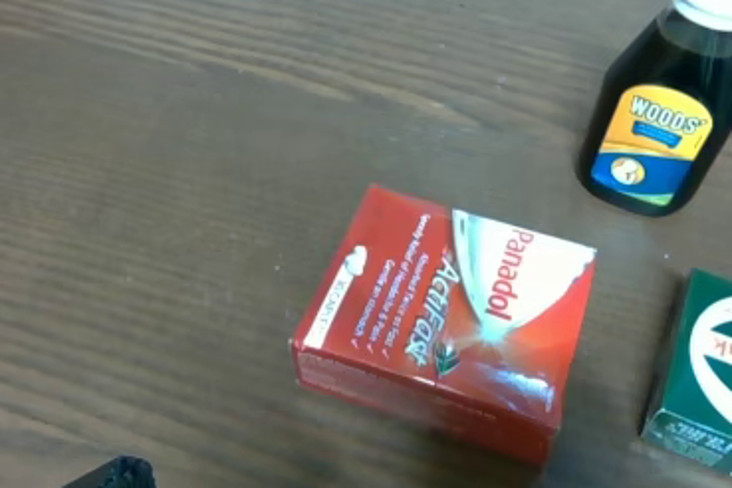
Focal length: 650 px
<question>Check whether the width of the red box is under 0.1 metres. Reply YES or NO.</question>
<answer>YES.</answer>
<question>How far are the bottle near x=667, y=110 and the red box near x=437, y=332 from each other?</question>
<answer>0.120 metres.</answer>
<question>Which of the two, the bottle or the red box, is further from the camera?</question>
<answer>The bottle.</answer>
